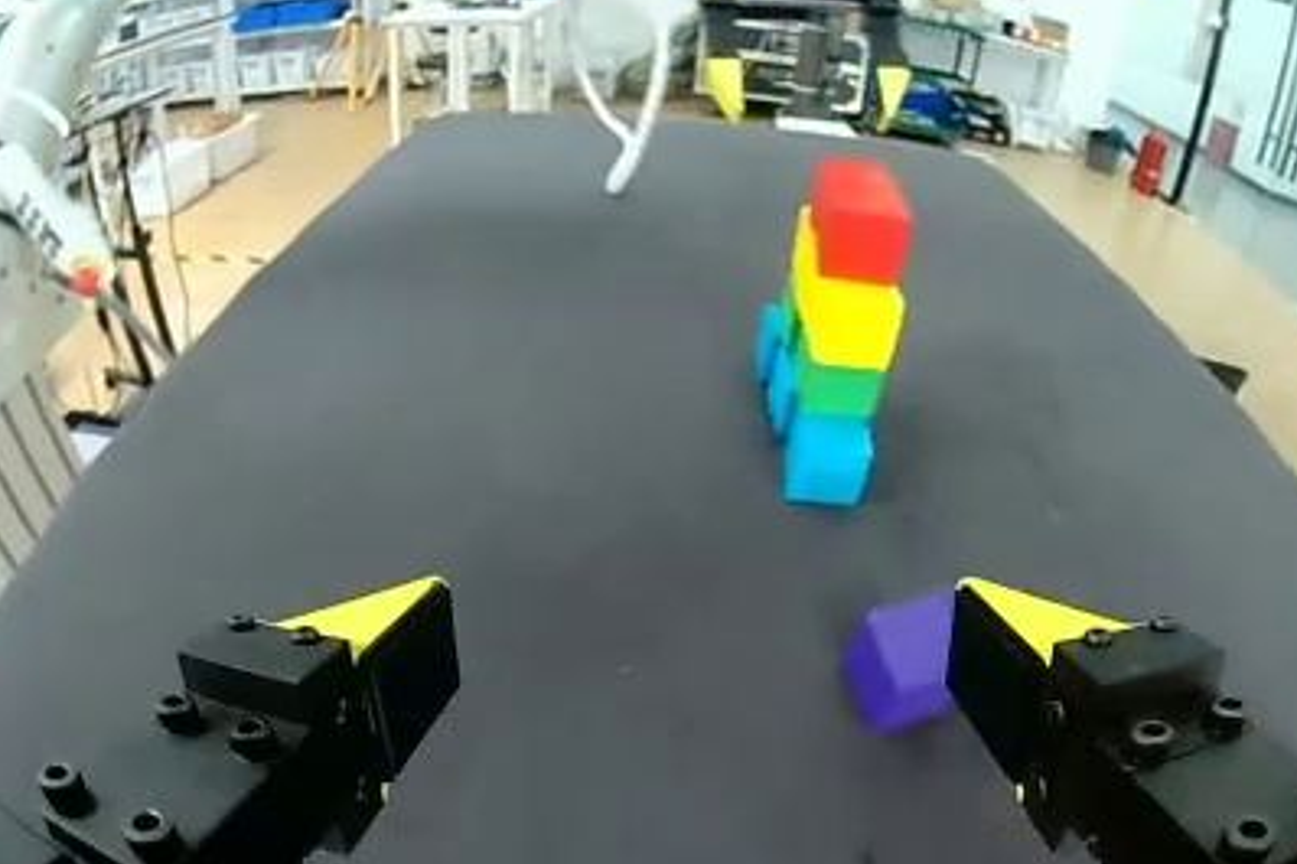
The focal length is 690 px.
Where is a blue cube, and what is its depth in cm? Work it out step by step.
Position in the image: (826, 445)
Opposite edges: (786, 461), (871, 461)
Apparent span = 871 - 786 = 85 px
True span ≈ 3.4 cm
Distance = focal length * true span / apparent span = 690 * 3.4 / 85 = 27.6 cm
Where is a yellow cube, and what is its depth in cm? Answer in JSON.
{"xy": [848, 321], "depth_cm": 25.6}
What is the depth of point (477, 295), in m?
0.395
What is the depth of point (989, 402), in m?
0.360
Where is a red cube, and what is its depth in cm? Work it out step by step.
Position in the image: (855, 200)
Opposite edges: (813, 220), (910, 220)
Apparent span = 910 - 813 = 97 px
True span ≈ 3.7 cm
Distance = focal length * true span / apparent span = 690 * 3.7 / 97 = 26.3 cm
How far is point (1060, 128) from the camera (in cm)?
448.2
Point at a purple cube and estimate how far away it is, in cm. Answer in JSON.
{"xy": [897, 647], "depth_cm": 19.0}
